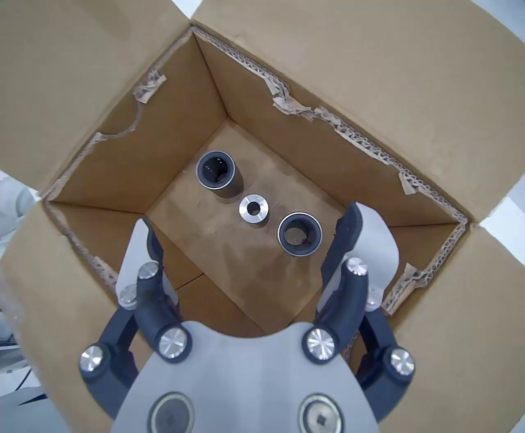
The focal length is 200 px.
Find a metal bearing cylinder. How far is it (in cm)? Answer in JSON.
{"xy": [217, 172], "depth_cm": 27.9}
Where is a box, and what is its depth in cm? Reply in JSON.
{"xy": [394, 108], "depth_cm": 13.4}
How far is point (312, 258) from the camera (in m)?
0.281
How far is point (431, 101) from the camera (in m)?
0.125
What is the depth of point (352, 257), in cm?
7.5
